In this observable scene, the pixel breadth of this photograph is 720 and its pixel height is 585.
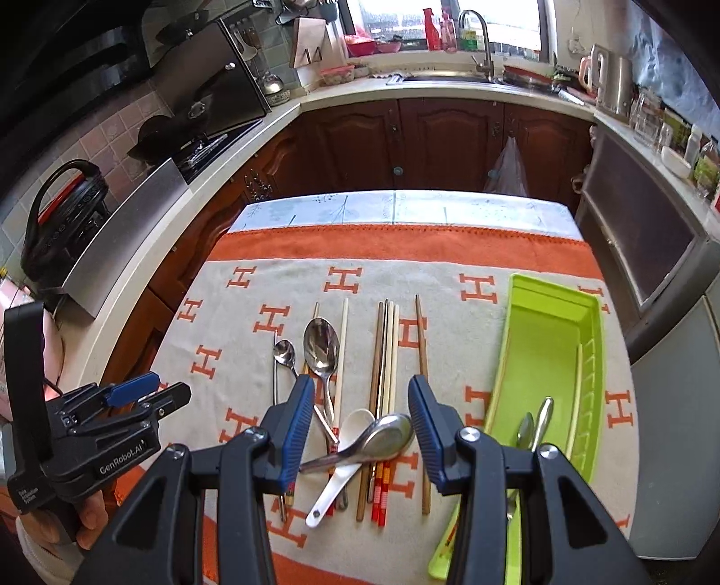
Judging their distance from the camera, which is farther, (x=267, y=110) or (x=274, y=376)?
(x=267, y=110)

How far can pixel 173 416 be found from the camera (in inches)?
11.41

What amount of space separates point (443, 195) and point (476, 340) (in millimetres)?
288

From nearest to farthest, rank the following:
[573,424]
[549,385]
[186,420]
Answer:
[573,424]
[549,385]
[186,420]

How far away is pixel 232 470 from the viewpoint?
0.061m

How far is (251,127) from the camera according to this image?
0.667m

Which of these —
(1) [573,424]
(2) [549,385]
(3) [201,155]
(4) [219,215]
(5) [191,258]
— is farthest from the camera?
(3) [201,155]

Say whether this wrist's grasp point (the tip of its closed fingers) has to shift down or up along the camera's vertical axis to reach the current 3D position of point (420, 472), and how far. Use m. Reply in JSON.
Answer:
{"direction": "down", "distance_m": 0.112}

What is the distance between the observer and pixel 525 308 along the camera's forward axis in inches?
11.22

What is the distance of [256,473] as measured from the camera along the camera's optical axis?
0.219 feet

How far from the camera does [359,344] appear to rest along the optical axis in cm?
30.5

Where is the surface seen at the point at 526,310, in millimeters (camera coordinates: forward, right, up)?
(284, 195, 0)

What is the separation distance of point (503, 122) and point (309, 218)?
780 millimetres

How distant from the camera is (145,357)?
1.275 ft

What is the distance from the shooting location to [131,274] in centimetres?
33.8

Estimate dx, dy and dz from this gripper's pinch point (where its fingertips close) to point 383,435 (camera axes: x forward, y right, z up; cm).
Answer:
(9.6, 1.9, -7.4)

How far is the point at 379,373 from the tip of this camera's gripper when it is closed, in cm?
15.4

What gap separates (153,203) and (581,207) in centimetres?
135.3

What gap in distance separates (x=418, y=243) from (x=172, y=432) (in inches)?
17.00

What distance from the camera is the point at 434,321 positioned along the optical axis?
30.4 cm

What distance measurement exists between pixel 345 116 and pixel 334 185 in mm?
314

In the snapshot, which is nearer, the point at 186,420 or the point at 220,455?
the point at 220,455

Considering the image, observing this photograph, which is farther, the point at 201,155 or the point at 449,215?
the point at 201,155

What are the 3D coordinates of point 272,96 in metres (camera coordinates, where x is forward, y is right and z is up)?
(0.802, -0.351, 0.848)

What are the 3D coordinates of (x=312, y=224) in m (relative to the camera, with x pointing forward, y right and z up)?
(0.458, -0.085, 0.149)

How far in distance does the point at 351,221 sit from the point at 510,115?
0.760 metres

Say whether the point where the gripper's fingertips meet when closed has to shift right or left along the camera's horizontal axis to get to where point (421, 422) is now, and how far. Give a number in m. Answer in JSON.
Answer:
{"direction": "right", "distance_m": 0.022}
